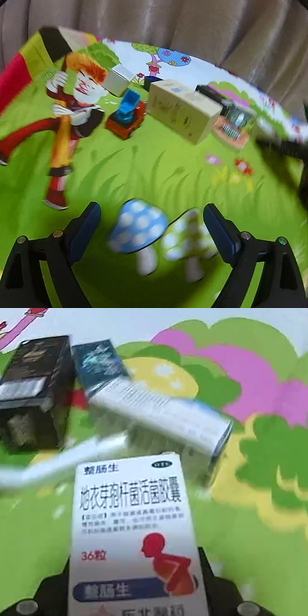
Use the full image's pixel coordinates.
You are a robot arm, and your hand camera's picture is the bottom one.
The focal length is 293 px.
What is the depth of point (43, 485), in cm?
15.1
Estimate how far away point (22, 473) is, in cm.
14.7
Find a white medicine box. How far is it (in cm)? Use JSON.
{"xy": [135, 547], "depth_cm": 8.9}
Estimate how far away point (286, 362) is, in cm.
19.3
